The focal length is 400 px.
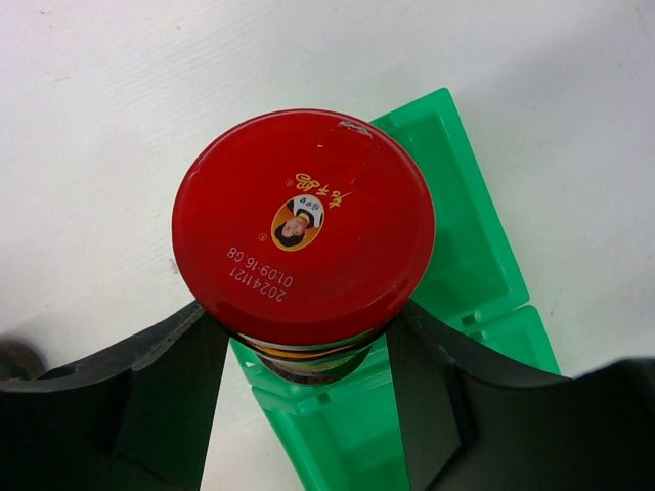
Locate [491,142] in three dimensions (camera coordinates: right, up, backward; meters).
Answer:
(0.115, 0.075, -0.271)

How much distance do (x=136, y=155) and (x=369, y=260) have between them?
0.251 meters

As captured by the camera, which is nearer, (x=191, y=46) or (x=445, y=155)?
(x=445, y=155)

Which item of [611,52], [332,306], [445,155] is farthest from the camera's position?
[611,52]

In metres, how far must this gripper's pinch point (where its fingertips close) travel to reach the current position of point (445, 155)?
0.110

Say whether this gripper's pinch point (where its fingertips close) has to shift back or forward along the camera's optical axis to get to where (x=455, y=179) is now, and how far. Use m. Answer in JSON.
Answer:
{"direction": "forward", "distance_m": 0.057}

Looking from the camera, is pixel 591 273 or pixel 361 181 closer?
pixel 361 181

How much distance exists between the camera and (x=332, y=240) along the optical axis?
0.095m

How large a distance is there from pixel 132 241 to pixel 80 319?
0.252 feet

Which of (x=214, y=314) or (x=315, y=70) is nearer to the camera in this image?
(x=214, y=314)

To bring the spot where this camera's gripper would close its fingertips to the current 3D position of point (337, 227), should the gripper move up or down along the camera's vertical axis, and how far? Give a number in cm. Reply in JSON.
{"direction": "up", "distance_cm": 2.3}

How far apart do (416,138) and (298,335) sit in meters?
0.151

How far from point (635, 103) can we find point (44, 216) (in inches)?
16.64

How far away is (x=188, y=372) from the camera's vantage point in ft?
0.346

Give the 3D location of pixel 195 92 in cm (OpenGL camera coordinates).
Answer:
(-8.9, 11.1, -27.6)

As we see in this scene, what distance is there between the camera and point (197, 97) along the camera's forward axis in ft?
0.908

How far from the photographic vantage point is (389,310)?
9.1 centimetres

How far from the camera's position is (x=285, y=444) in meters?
0.271

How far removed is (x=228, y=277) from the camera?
9.2 cm

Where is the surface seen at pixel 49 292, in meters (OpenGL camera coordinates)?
(-0.211, -0.031, -0.304)

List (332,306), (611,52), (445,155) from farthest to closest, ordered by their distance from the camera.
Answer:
(611,52)
(445,155)
(332,306)

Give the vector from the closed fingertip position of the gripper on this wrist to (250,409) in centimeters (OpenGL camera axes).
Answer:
(-5.2, -10.6, -16.2)

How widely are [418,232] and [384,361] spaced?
0.449 ft

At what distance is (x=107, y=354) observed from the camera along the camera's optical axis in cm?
8.8

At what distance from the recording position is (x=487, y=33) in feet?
0.855

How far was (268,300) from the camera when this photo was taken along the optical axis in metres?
0.090
